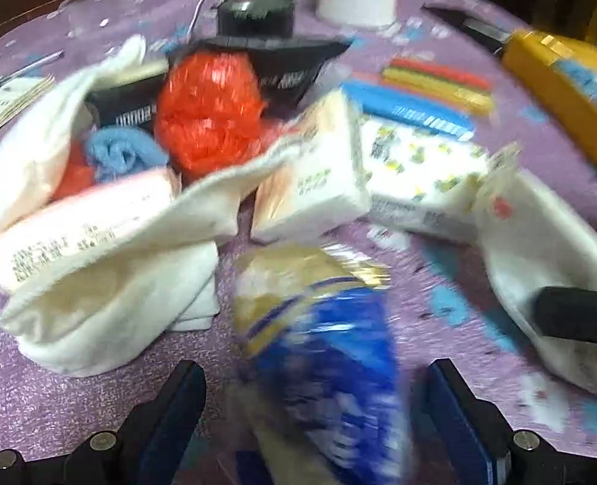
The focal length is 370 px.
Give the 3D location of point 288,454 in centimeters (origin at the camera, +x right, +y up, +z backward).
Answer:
(-0.3, -5.4, -8.5)

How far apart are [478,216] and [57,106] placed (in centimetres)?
16.5

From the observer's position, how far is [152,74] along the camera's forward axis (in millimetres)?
141

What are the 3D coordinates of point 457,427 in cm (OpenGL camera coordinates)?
(4.0, -4.6, -8.0)

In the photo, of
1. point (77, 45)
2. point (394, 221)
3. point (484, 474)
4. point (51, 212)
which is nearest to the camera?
point (484, 474)

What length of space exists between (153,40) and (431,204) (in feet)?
1.05

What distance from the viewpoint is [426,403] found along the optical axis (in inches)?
4.19

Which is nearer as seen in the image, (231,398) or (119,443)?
(119,443)

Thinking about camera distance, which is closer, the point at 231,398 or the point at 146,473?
the point at 146,473

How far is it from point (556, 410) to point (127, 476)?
0.15 m

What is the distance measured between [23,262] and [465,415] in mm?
141

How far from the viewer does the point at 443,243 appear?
0.531 feet

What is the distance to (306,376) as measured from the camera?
0.08 meters

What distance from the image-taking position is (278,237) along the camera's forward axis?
0.15 m

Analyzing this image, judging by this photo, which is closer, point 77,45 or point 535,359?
point 535,359

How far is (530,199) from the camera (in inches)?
4.32

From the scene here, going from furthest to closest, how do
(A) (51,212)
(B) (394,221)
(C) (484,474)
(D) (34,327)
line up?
(B) (394,221)
(A) (51,212)
(D) (34,327)
(C) (484,474)

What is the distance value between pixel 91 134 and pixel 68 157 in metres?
0.02

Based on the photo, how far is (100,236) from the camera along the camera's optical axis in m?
0.11

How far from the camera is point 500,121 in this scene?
23.6cm

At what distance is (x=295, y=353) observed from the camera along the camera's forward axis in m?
0.09

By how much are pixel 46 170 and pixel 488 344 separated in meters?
0.18

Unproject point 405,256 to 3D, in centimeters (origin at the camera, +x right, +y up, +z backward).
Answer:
(4.6, -0.6, -15.7)
